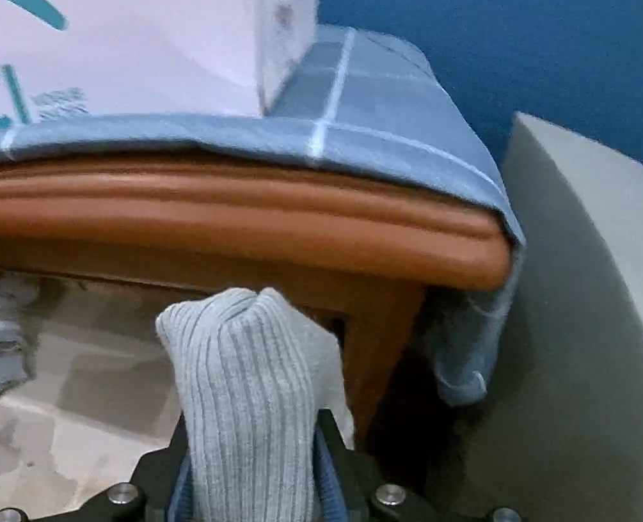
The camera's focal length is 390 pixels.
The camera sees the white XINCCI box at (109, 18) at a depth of 0.124 m.
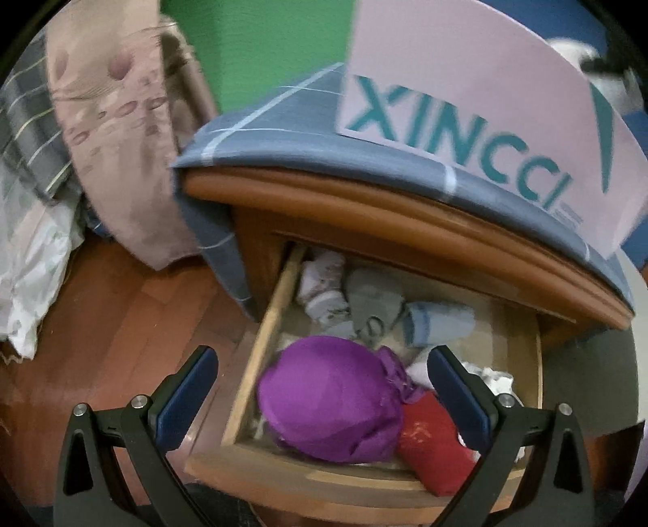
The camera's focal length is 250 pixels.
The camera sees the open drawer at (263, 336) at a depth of 0.229 m.
